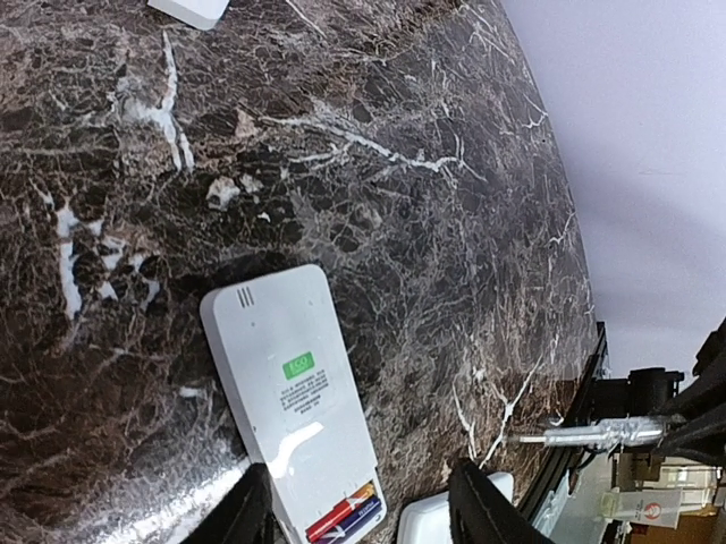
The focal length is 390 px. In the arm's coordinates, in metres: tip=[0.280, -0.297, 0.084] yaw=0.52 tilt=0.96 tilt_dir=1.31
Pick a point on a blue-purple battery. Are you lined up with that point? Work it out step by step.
Blue-purple battery: pixel (348, 526)
Spot straight below the gripper: (251, 442)
Error right in the picture: about 0.049 m
Error up in the picture: about -0.050 m
Picture right, in the arm's axes = (cos(yaw), sin(yaw)) = (cos(0.52), sin(0.52)) = (0.868, 0.497)
Picture up, in the arm's axes = (-sin(yaw), cos(yaw)) = (-0.497, 0.868)
Move = error right * picture right + error up * picture up = 0.049 * (0.868, 0.497) + (-0.050) * (-0.497, 0.868) = (0.067, -0.019) m
New position = tip + move = (0.280, -0.297) + (0.067, -0.019) = (0.347, -0.316) m
Distance to move = sqrt(0.067^2 + (-0.019)^2) = 0.070 m
Lined up (within 0.02 m)? 0.070 >= 0.02, so no
